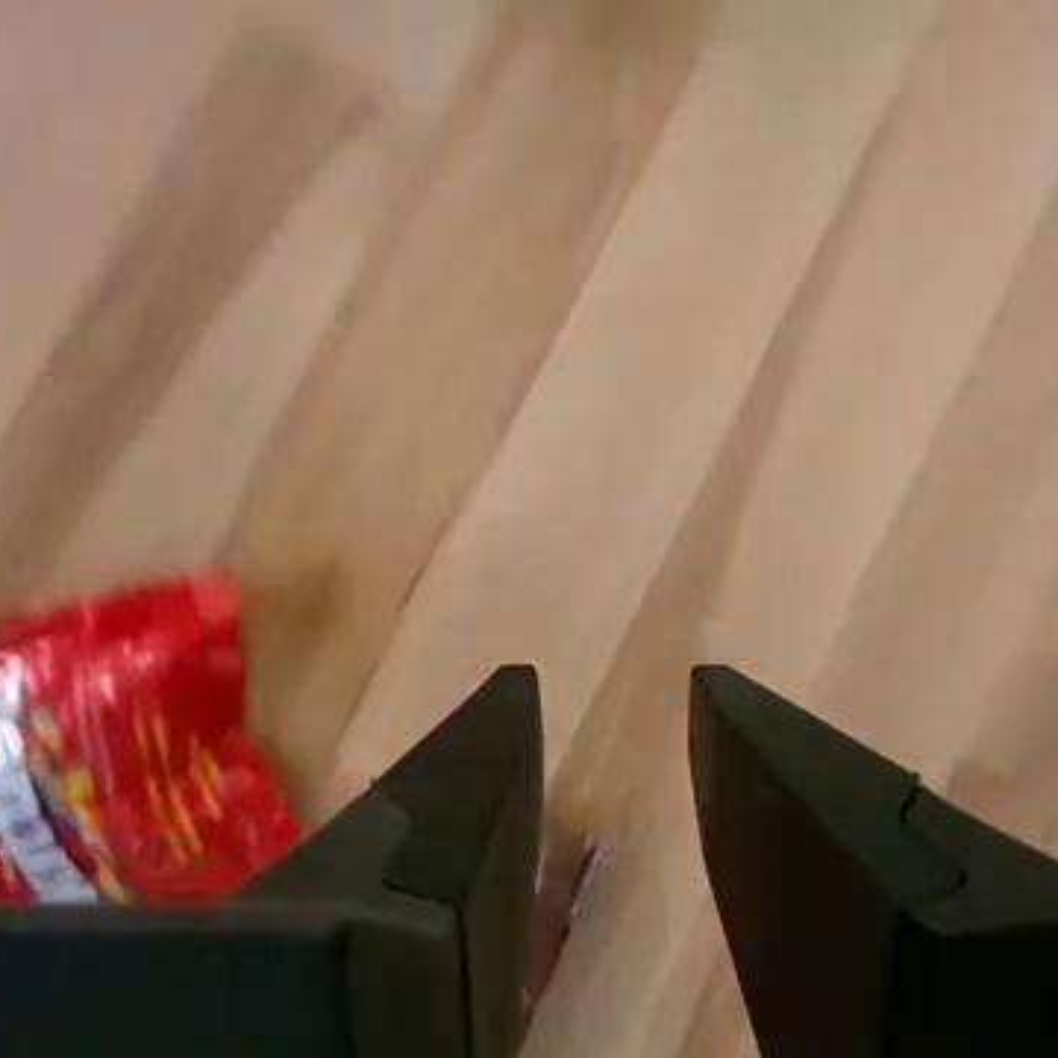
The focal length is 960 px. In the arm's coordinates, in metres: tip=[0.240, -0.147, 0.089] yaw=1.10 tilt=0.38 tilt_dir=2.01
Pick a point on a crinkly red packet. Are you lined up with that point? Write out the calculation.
Crinkly red packet: pixel (48, 736)
Going straight down, the gripper lands at: (474, 605)
Offset right in the picture ≈ -0.083 m
Offset up in the picture ≈ -0.021 m
Picture right, in the arm's axes = (cos(yaw), sin(yaw)) = (cos(1.10), sin(1.10)) = (0.454, 0.891)
Picture up, in the arm's axes = (-sin(yaw), cos(yaw)) = (-0.891, 0.454)
Move = offset right × picture right + offset up × picture up = -0.083 × (0.454, 0.891) + (-0.021) × (-0.891, 0.454) = (-0.019, -0.083) m
New position = tip + move = (0.240, -0.147) + (-0.019, -0.083) = (0.221, -0.230) m
Length of the move = √((-0.019)² + (-0.083)²) = 0.085 m
Lined up (within 0.02 m)? 0.085 ≥ 0.02, so no
